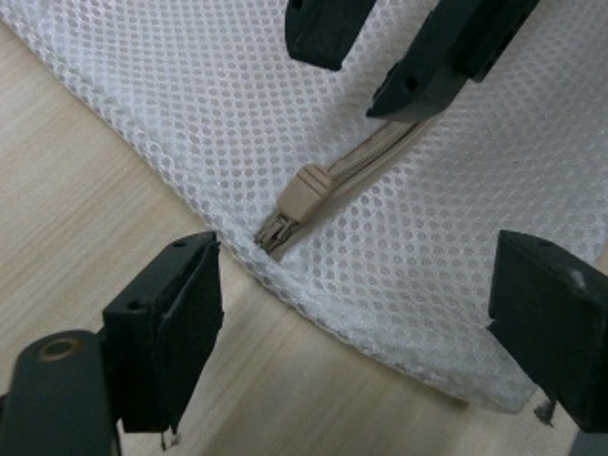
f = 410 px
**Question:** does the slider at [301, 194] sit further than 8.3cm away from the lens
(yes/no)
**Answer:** yes

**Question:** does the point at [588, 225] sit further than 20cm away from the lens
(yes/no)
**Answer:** no

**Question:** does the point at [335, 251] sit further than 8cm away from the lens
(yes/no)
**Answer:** yes

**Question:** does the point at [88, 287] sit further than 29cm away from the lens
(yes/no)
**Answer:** no

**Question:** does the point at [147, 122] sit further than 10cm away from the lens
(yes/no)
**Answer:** yes

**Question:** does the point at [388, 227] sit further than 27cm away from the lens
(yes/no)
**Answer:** no

